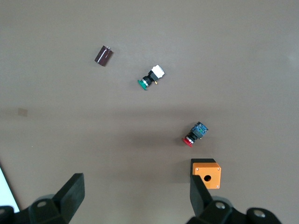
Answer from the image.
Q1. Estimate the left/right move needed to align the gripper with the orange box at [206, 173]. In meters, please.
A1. right by 0.182

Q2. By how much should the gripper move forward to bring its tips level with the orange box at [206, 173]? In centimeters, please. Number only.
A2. 35.7

